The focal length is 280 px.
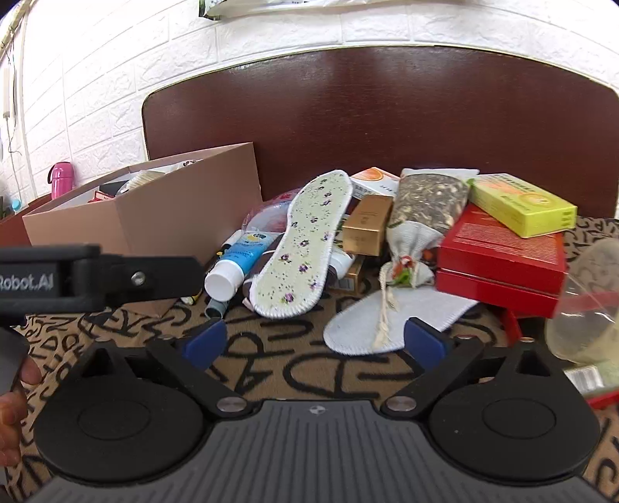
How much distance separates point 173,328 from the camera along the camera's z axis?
0.731 ft

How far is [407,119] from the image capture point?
350 mm

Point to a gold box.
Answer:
[365,224]

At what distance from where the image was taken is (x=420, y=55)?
11.97 inches

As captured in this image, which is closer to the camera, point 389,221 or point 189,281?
point 189,281

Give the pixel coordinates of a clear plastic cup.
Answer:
(588, 301)

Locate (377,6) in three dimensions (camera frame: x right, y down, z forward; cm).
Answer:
(8.5, -35.2, 29.9)

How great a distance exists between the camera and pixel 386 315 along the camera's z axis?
20.6 centimetres

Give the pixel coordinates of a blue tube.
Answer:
[240,259]

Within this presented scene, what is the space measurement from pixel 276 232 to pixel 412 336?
24.9 centimetres

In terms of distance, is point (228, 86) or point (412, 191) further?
point (228, 86)

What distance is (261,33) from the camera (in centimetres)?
34.8

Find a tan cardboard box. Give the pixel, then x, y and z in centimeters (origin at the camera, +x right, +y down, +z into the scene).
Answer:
[170,216], at (-13.9, -3.2, 24.7)

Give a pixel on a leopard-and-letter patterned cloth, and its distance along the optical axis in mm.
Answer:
[301, 371], 180 mm

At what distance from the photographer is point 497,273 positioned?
0.177 m

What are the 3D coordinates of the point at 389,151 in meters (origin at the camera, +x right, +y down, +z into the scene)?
(0.099, -0.137, 0.375)

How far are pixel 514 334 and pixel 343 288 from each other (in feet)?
0.492

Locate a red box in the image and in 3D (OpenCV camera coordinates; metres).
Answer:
[503,259], at (0.127, 0.006, 0.170)

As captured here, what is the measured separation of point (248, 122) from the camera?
399mm

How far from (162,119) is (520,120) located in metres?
0.576

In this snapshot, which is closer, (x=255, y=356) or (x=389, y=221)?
(x=255, y=356)

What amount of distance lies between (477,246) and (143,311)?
11.61 inches

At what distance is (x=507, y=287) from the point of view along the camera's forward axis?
0.571 ft
